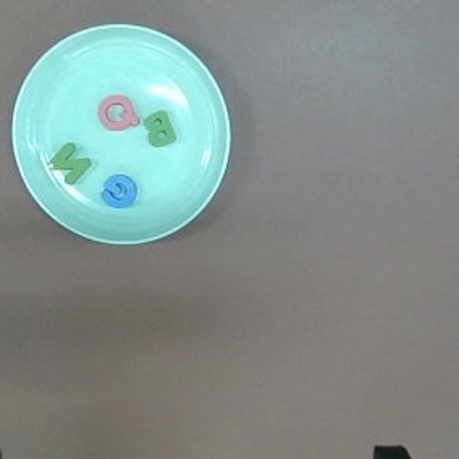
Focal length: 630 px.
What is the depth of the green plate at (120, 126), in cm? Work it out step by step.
Actual size ~ 19.7 cm
Opposite edges: (122, 25), (122, 243)
Size in pixels = 243 - 25 = 218 px
Distance from the camera = focal length * actual size / size in pixels = 630 * 19.7 / 218 = 56.9 cm
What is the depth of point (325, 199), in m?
0.601
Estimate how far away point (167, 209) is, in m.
0.596
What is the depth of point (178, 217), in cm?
58.6
